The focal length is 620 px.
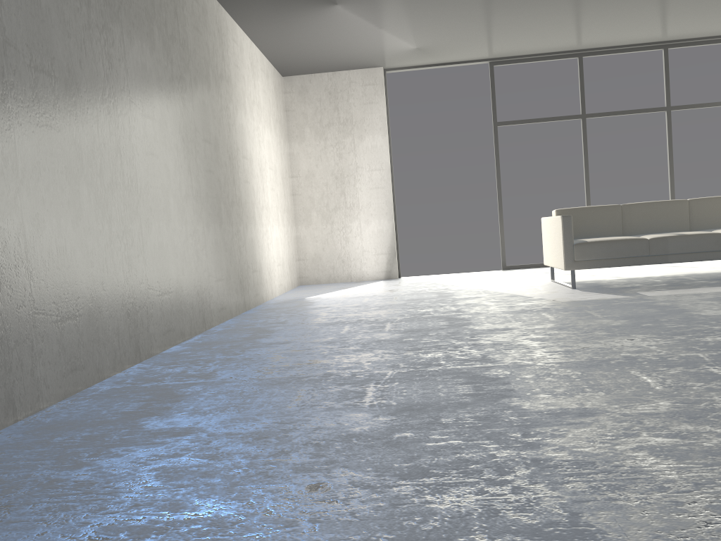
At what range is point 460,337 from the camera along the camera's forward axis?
3.21m

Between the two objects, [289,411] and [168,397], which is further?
[168,397]

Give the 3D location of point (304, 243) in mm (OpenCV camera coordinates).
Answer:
(-676, -327, 7541)

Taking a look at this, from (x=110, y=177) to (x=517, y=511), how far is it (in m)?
2.50

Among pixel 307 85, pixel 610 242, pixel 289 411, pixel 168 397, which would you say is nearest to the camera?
pixel 289 411

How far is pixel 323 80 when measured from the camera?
7.40 metres

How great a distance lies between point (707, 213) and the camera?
17.8ft

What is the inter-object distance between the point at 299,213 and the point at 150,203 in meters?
4.13

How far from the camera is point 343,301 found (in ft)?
17.7

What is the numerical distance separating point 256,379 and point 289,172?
5.12m

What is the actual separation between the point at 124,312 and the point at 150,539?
1.99 meters

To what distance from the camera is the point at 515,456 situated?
1.51 m

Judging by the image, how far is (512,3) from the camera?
5531 mm

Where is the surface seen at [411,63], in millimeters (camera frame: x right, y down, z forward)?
(596, -2412, 7287)

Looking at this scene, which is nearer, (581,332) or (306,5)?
(581,332)

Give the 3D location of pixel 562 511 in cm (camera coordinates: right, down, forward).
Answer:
(39, 47, 121)

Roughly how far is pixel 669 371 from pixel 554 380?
410mm

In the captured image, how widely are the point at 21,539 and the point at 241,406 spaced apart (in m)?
0.95

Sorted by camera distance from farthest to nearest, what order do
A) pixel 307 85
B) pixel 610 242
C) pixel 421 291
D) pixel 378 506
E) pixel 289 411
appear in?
pixel 307 85, pixel 421 291, pixel 610 242, pixel 289 411, pixel 378 506

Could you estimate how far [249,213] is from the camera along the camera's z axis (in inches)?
216

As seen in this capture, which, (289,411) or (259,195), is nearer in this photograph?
(289,411)

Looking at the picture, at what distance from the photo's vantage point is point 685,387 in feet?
6.53

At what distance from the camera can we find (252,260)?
5473 millimetres
